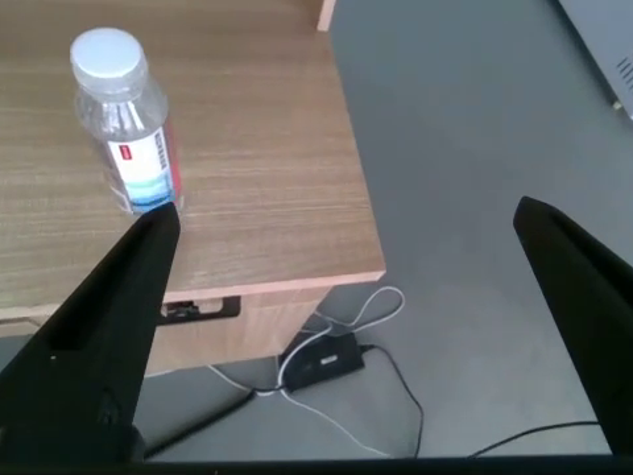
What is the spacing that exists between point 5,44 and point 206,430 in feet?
3.002

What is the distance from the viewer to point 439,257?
136.7 cm

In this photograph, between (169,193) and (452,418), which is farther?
(452,418)

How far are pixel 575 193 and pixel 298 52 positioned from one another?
1.424 metres

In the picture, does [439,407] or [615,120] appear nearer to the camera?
[439,407]

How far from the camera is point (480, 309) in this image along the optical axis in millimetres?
1319

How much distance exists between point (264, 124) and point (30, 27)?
28.1cm

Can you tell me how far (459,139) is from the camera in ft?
5.237

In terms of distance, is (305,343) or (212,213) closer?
(212,213)

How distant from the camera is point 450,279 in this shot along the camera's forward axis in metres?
1.343

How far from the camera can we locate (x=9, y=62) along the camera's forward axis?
1.450 feet

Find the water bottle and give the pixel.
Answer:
(128, 126)

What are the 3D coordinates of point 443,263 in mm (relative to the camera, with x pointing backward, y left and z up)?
(-1360, -401, -82)

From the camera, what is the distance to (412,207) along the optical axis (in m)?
1.423

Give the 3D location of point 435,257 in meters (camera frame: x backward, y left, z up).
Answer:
(-1.364, -0.377, -0.065)

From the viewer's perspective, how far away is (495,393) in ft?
3.994

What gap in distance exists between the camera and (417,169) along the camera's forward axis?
58.80 inches

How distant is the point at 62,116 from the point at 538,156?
1636 mm
